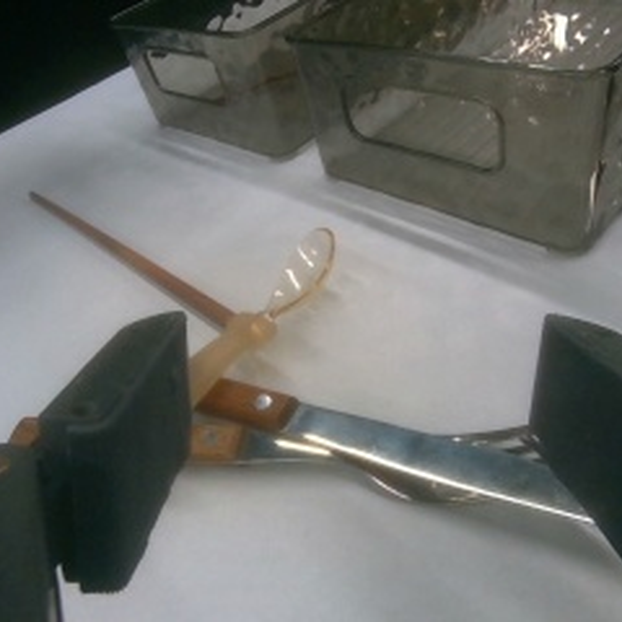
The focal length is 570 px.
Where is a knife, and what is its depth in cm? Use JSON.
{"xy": [491, 472], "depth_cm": 16.2}
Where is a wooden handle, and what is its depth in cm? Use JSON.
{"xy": [247, 405], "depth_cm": 19.6}
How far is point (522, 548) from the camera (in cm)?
15.5
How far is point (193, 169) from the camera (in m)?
0.360
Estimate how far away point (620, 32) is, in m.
0.350
